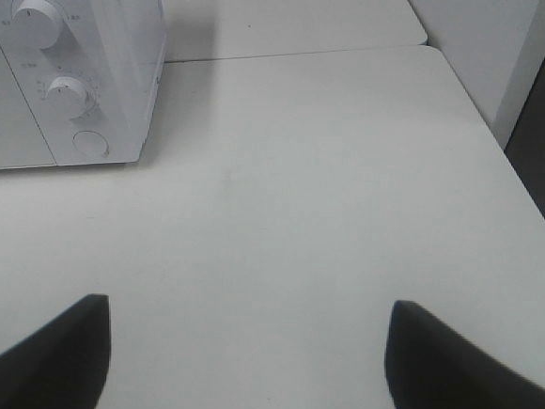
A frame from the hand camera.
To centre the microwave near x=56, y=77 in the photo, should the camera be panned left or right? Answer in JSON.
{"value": "left"}
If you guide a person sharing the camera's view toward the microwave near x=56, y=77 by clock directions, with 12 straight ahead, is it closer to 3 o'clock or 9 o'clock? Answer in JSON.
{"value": "9 o'clock"}
